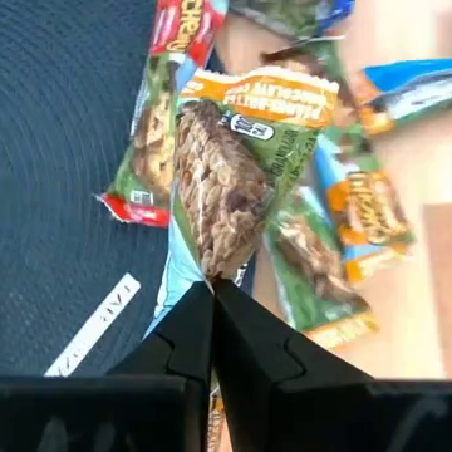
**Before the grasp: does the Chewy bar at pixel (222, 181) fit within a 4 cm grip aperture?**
Yes.

